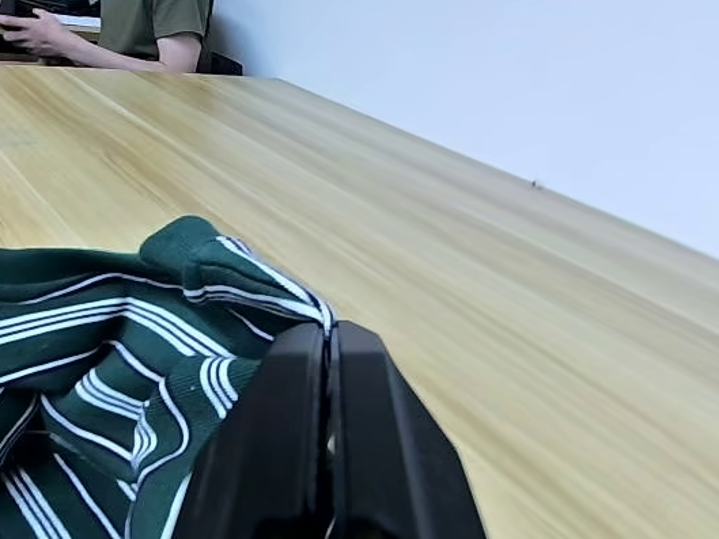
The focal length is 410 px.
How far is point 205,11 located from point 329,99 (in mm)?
422

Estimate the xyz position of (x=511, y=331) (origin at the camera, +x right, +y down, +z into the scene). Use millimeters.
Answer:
(127, 53, 354)

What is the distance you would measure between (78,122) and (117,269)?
1.660ft

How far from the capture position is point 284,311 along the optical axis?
0.341 ft

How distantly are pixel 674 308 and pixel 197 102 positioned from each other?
742mm

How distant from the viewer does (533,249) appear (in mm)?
501

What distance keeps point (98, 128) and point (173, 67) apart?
0.596 m

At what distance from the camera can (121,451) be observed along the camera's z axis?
151 mm

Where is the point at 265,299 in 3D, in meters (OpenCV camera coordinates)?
(-0.025, 0.008, 0.107)

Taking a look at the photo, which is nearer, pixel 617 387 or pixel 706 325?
pixel 617 387

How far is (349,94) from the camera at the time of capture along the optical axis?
0.891 metres

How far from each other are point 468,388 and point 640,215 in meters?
0.491

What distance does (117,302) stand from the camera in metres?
0.150

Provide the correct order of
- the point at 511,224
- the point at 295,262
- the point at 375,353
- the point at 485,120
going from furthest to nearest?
the point at 485,120
the point at 511,224
the point at 295,262
the point at 375,353

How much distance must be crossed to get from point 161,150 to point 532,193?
1.776ft

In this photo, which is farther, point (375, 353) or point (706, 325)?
point (706, 325)

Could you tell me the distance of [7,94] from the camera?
1.826 feet

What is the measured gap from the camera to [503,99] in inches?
27.41

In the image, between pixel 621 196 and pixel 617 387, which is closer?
pixel 617 387

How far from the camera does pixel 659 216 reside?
606mm

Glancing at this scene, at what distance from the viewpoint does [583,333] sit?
0.376m

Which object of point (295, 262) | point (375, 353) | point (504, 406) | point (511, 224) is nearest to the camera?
point (375, 353)

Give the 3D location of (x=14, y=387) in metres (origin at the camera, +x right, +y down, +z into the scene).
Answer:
(-0.127, 0.043, 0.141)
